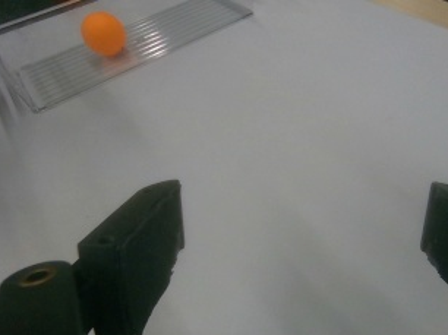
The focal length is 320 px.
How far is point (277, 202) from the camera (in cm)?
20.7
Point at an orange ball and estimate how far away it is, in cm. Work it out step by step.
Position in the image: (101, 28)
Edge pixels: (90, 47), (117, 19)
Span in the image = √((117 − 90)² + (47 − 19)²) = 39 px
Actual span ≈ 3.9 cm
Distance from the camera = focal length × actual span ÷ span in the image = 320 × 3.9 ÷ 39 = 32.0 cm
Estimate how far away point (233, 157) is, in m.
0.23
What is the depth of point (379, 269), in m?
0.17
